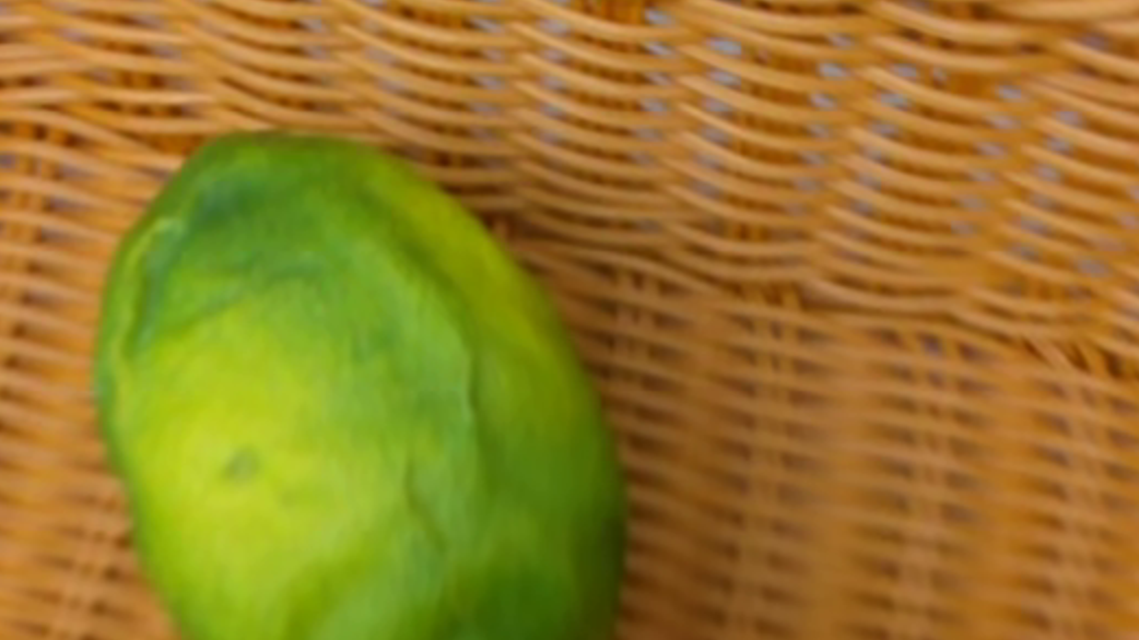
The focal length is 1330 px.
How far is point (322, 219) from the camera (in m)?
0.178
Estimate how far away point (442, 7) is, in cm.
19.9
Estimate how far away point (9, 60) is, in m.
0.220
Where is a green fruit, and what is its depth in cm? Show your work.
Pixel: (350, 440)
Opposite edges: (133, 525), (567, 337)
Apparent size = √((567 − 133)² + (525 − 337)²) = 473 px
Actual size ≈ 6.3 cm
Depth = focal length × actual size ÷ apparent size = 1330 × 6.3 ÷ 473 = 17.7 cm
